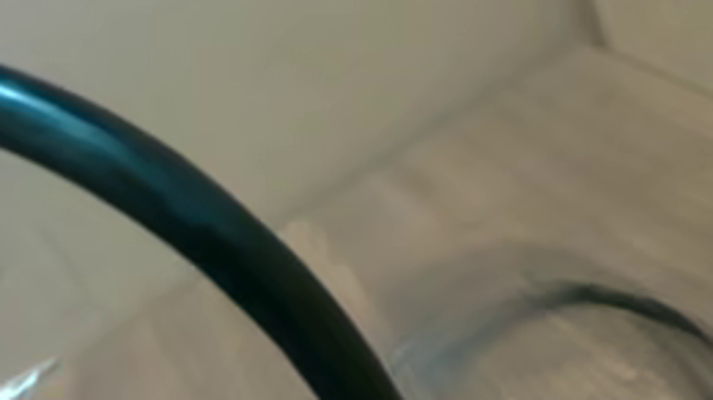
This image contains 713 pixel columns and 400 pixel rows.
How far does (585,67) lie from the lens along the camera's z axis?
96.4 centimetres

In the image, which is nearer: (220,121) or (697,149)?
(697,149)

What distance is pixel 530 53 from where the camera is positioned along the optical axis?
1.010m

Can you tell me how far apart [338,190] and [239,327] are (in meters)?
0.202

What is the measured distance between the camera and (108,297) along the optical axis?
37.96 inches

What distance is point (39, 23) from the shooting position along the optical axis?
0.843 meters

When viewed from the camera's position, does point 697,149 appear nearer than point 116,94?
Yes

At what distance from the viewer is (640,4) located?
844mm

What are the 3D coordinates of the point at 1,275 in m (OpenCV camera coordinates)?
(-0.337, 0.073, 0.923)

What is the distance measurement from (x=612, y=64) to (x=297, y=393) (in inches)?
19.12

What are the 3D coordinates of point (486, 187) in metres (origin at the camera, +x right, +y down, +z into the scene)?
(0.130, -0.012, 0.867)

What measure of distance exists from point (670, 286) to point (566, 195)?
17.2 cm

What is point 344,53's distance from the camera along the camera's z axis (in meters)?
0.942

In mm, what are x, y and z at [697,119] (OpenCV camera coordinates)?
(316, -75, 786)

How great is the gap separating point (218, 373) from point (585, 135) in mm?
411

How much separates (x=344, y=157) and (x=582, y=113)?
26.4 cm

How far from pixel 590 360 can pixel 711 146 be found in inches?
9.93

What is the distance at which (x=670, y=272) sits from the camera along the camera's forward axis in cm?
65.0

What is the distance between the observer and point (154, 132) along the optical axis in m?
0.913

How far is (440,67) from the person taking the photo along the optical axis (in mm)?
983
